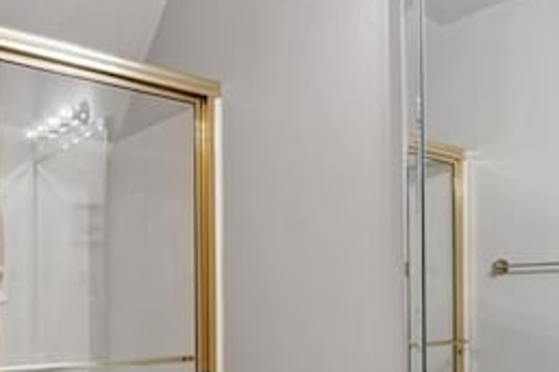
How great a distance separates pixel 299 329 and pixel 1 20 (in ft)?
4.84

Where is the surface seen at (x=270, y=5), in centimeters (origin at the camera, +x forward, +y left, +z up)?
(210, 3, 53)

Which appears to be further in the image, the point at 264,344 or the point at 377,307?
the point at 264,344

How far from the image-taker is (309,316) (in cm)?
183

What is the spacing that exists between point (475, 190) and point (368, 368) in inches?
20.6

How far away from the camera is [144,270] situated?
214 centimetres

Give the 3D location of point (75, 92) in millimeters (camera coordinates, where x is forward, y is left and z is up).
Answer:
(2101, 639, 279)

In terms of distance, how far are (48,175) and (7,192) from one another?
153 millimetres

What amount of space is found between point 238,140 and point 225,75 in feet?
0.78

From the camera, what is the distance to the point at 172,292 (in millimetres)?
2160

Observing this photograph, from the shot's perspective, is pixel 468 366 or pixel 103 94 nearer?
pixel 468 366

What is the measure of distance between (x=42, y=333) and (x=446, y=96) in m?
1.33

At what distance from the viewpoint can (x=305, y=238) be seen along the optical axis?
1874mm

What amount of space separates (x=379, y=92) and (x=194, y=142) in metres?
0.78

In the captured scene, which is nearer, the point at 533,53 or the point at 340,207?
the point at 533,53

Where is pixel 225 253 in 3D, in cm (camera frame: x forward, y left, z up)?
(219, 18, -23)

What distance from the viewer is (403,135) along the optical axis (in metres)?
1.65

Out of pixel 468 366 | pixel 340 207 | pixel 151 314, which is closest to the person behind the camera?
pixel 468 366

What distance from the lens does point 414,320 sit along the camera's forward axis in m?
1.55

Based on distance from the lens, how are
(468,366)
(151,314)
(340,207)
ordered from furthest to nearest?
(151,314) > (340,207) > (468,366)

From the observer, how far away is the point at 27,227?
6.41 ft

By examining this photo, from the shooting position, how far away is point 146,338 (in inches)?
82.8

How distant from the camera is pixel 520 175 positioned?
1439mm
